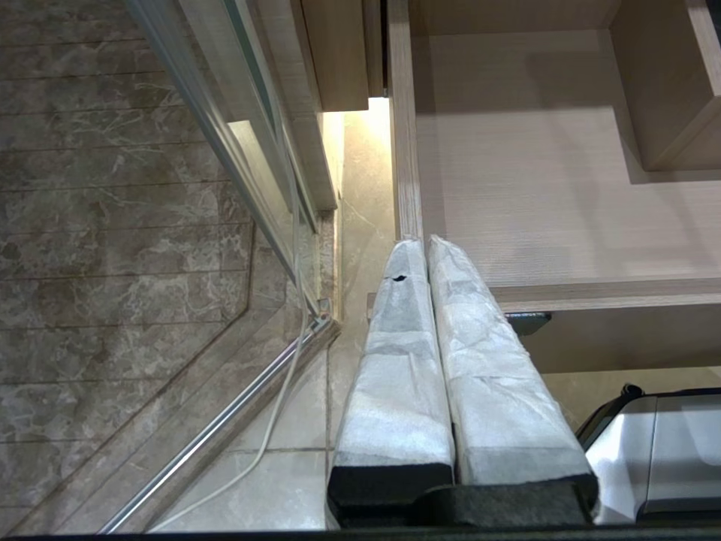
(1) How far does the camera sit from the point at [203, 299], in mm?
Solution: 690 millimetres
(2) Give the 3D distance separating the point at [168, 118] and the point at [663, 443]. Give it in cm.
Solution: 80.7 centimetres
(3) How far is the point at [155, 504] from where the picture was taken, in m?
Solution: 0.590 metres
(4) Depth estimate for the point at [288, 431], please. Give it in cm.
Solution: 63.4 centimetres
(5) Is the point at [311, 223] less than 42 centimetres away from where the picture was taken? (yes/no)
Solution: no
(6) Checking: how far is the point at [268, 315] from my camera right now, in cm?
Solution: 68.0 centimetres
